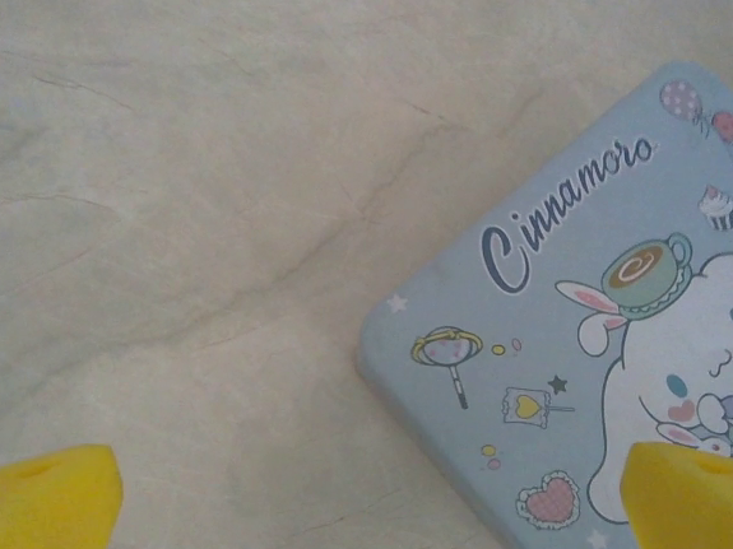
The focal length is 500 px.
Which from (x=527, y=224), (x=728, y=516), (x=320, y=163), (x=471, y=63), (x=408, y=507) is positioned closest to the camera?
(x=728, y=516)

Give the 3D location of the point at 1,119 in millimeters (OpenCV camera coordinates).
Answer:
(-178, -76, 243)

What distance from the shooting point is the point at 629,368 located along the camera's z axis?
159 mm

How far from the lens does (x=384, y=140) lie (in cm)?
25.7

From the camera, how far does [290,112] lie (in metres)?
0.257

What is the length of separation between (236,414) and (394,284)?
0.302 feet

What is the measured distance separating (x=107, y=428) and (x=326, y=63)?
20.7 centimetres

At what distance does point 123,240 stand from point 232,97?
0.296 feet

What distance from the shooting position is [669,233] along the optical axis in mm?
172

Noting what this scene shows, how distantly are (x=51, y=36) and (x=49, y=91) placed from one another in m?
0.032

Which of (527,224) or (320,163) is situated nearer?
(527,224)

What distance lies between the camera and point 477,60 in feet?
0.899

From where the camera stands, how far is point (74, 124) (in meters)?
0.245

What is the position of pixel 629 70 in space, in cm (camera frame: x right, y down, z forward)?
(14.8, -11.5, 28.1)

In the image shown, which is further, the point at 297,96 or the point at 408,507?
the point at 297,96

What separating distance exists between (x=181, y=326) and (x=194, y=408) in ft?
0.120

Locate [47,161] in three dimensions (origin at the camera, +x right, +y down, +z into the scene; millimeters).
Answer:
(-153, -55, 239)

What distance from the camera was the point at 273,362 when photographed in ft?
0.735

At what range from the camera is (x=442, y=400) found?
0.152 meters

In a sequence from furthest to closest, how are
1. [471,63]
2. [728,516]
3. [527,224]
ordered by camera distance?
[471,63], [527,224], [728,516]

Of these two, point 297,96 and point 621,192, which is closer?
point 621,192

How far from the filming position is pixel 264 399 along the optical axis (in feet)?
0.721

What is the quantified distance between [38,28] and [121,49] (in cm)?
4.4
